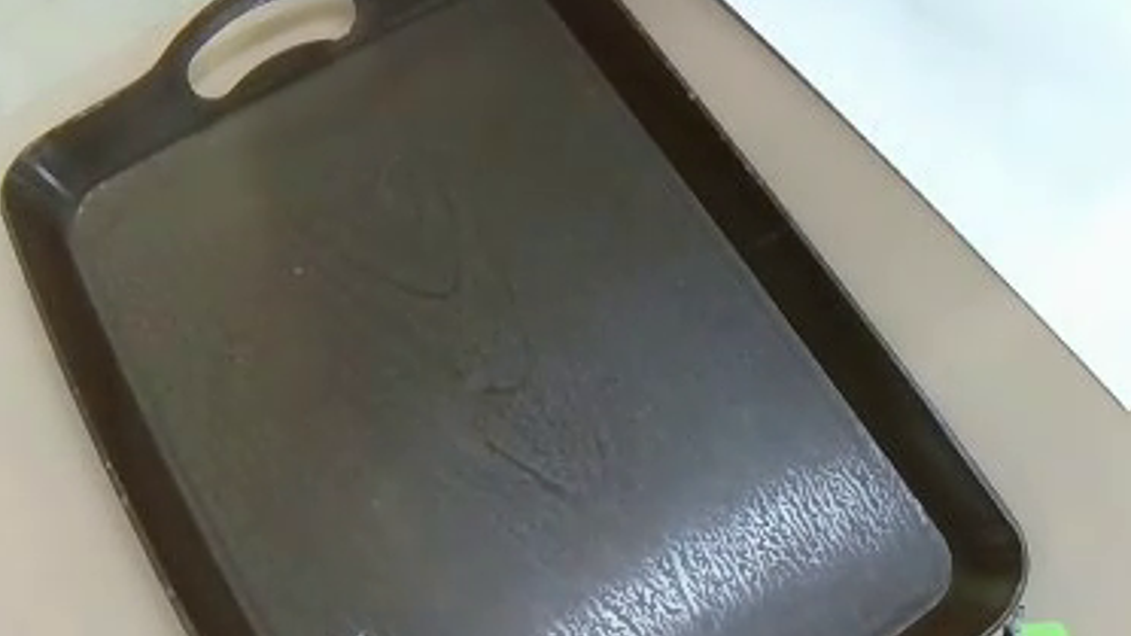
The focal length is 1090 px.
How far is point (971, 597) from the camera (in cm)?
42.4
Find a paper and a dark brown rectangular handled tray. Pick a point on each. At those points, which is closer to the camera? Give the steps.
Paper: pixel (1044, 101), depth: about 52.8 cm
Dark brown rectangular handled tray: pixel (457, 357), depth: about 44.0 cm
Depths: 44.0 < 52.8
Answer: dark brown rectangular handled tray
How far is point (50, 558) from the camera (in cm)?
38.8
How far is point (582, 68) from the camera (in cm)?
49.3
